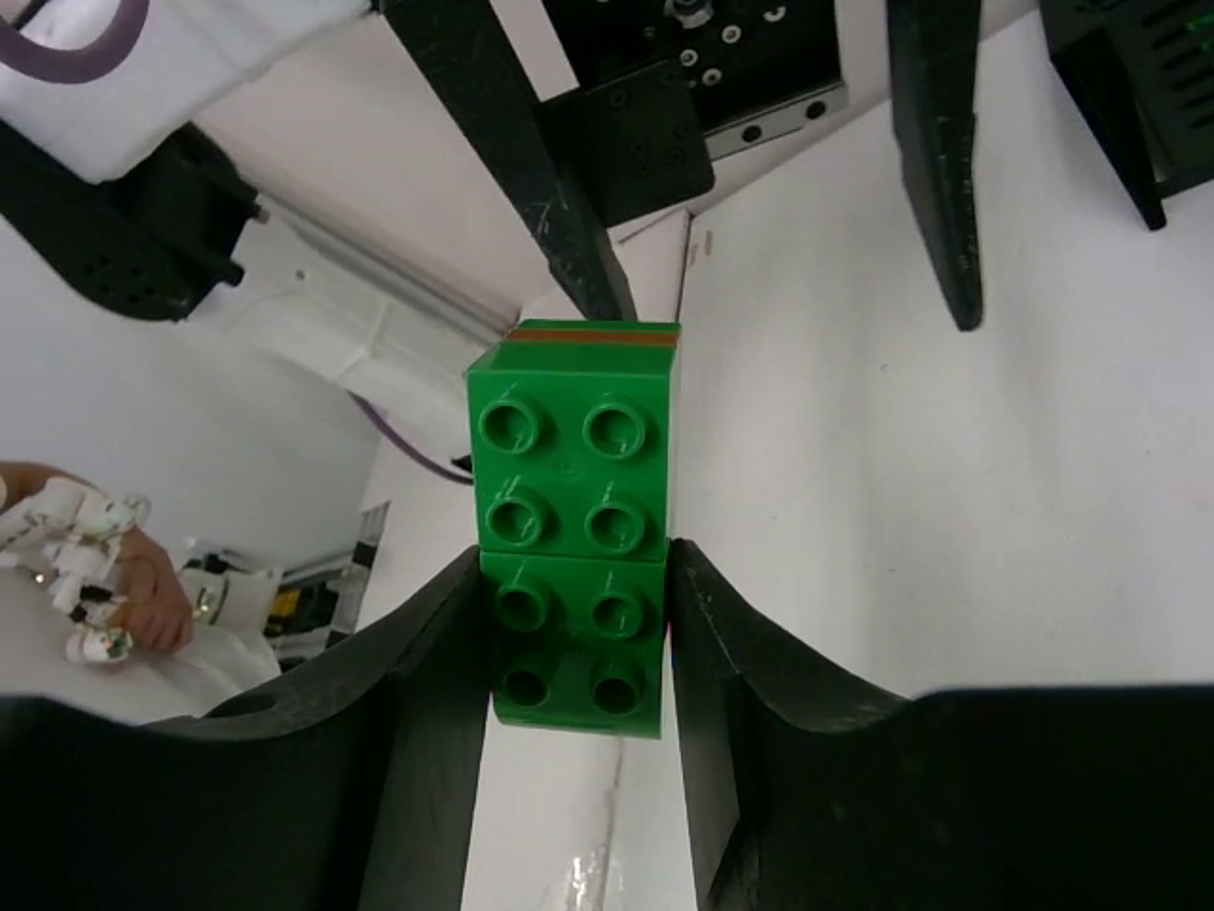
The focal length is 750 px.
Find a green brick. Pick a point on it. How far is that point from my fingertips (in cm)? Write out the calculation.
Where the fingertips would meet: pixel (584, 558), depth ≈ 14.9 cm
Green brick: pixel (575, 650), depth ≈ 12.8 cm
Forward = object depth − fingertip depth = 12.8 − 14.9 = -2.1 cm
Right of the fingertips ≈ -0.1 cm
Down from the fingertips ≈ 1.3 cm
Distance = √(forward² + right² + down²) = √((-2.1)² + (-0.1)² + 1.3²) = 2.5 cm
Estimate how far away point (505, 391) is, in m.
0.113
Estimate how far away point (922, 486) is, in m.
0.415
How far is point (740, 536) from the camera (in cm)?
50.4
